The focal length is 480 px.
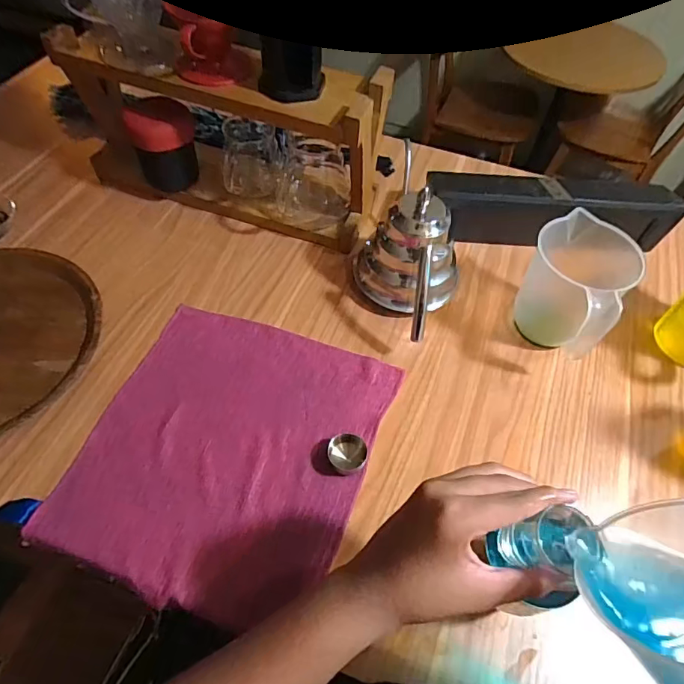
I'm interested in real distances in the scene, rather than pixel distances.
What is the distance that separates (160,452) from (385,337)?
11.92 inches

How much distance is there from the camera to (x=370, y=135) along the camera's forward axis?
0.594 m

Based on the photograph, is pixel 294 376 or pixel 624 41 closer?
pixel 294 376

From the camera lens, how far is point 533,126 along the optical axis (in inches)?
73.81

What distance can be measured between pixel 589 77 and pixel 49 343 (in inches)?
77.75

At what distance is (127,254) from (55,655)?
2.452ft

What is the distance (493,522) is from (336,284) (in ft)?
1.407

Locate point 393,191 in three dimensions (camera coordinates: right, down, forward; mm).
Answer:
(86, -253, 797)

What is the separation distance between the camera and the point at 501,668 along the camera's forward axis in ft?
1.383

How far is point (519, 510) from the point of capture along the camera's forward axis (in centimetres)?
30.3

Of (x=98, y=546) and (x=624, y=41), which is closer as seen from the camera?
(x=98, y=546)

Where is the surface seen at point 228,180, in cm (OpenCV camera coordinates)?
(-15.7, -22.3, 65.8)

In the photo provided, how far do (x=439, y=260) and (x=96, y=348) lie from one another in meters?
0.437

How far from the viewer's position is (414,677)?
41.6 centimetres

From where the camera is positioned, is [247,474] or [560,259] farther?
[560,259]

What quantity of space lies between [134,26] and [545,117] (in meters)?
1.725

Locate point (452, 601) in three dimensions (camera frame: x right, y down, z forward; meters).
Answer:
(0.070, 0.164, 0.300)

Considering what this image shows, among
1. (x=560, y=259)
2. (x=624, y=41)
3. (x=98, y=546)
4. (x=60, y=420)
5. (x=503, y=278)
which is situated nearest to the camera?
(x=98, y=546)

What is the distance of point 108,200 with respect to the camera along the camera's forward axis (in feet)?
2.382

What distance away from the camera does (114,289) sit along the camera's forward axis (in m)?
0.622

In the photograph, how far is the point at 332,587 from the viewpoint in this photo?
1.096 ft

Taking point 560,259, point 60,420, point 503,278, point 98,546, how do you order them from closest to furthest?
point 98,546
point 60,420
point 560,259
point 503,278

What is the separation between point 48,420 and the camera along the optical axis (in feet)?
1.728
